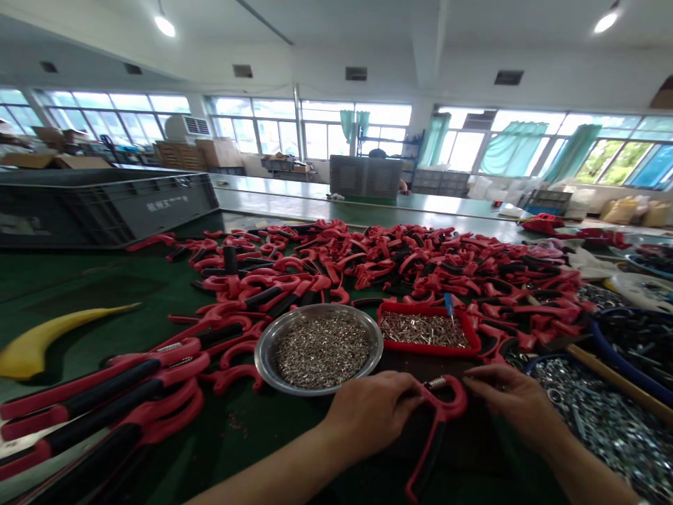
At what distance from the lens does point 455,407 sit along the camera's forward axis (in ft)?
0.805

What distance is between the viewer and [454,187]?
4.647 m

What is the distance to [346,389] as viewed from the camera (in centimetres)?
24.1

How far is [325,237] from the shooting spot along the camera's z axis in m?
0.765

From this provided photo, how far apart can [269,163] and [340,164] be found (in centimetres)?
588.5

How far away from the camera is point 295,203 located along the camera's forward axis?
305.61 inches

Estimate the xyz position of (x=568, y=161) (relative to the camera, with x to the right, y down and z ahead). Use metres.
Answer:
(5.585, -2.934, 4.384)

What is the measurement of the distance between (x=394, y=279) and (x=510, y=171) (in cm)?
683.8

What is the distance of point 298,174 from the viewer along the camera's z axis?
6523mm

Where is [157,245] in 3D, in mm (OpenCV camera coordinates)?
(-555, -30, 804)

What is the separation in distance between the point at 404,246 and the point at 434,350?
0.434 m

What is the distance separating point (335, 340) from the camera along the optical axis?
37.6cm

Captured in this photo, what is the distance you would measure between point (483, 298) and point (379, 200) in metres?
1.668

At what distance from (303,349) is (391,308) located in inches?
7.90

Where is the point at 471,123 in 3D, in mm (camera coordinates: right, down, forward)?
(3014, -3843, 4469)

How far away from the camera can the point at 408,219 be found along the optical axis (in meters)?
6.677

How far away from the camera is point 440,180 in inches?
182.91
